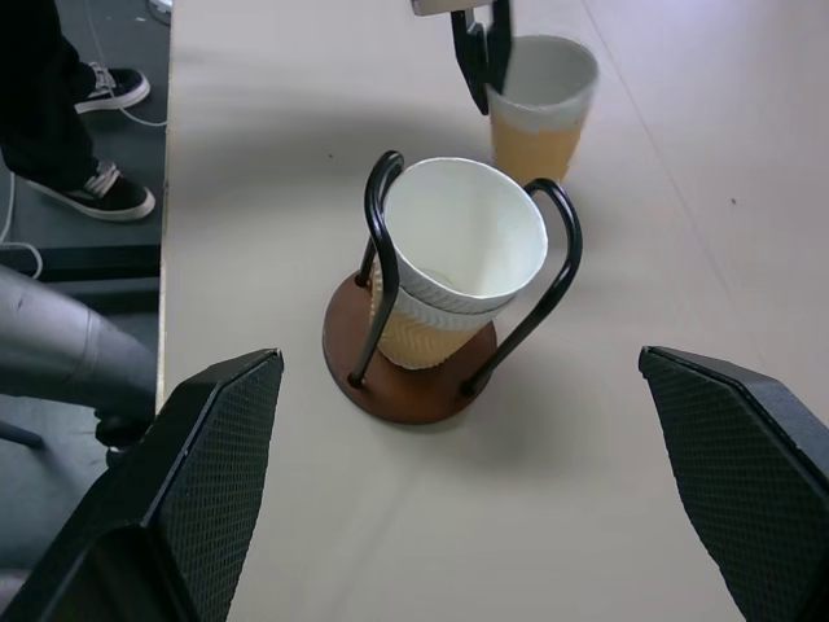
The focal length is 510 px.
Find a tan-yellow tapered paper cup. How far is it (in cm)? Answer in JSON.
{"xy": [539, 115], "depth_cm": 31.4}
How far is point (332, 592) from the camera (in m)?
0.24
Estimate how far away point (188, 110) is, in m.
0.36
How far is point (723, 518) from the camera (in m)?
0.08
